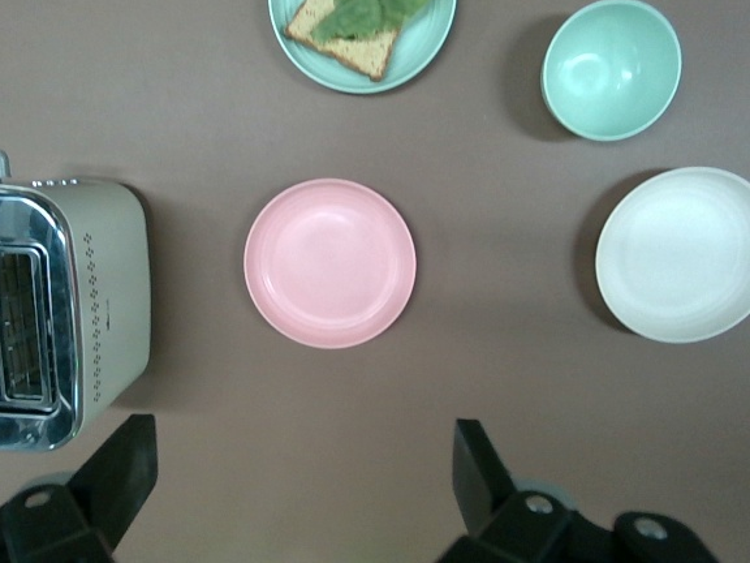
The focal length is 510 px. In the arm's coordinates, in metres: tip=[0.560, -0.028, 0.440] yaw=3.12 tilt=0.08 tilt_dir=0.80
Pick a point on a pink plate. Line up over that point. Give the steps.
Pink plate: pixel (328, 256)
Going straight down, the gripper lands at: (349, 253)
Gap right in the picture ≈ -0.025 m
Gap up in the picture ≈ -0.004 m
Picture right, in the arm's axes = (cos(yaw), sin(yaw)) = (cos(3.12), sin(3.12)) = (-1.000, 0.022)
Picture up, in the arm's axes = (-sin(yaw), cos(yaw)) = (-0.022, -1.000)
Move = gap right × picture right + gap up × picture up = -0.025 × (-1.000, 0.022) + (-0.004) × (-0.022, -1.000) = (0.025, 0.003) m
Goal = tip + move = (0.560, -0.028) + (0.025, 0.003) = (0.585, -0.025) m
Length of the move = √(0.025² + 0.003²) = 0.025 m
Lined up before moving (within 0.02 m)? 0.025 ≥ 0.02, so no
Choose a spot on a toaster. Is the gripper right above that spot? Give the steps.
Toaster: pixel (54, 249)
Going straight down, the gripper lands at: (349, 253)
Gap right in the picture ≈ -0.251 m
Gap up in the picture ≈ 0.032 m
Picture right, in the arm's axes = (cos(yaw), sin(yaw)) = (cos(3.12), sin(3.12)) = (-1.000, 0.022)
Picture up, in the arm's axes = (-sin(yaw), cos(yaw)) = (-0.022, -1.000)
Move = gap right × picture right + gap up × picture up = -0.251 × (-1.000, 0.022) + 0.032 × (-0.022, -1.000) = (0.250, -0.038) m
Goal = tip + move = (0.560, -0.028) + (0.250, -0.038) = (0.810, -0.066) m
Length of the move = √(0.250² + (-0.038)²) = 0.253 m
Lined up (within 0.02 m)? 0.253 ≥ 0.02, so no
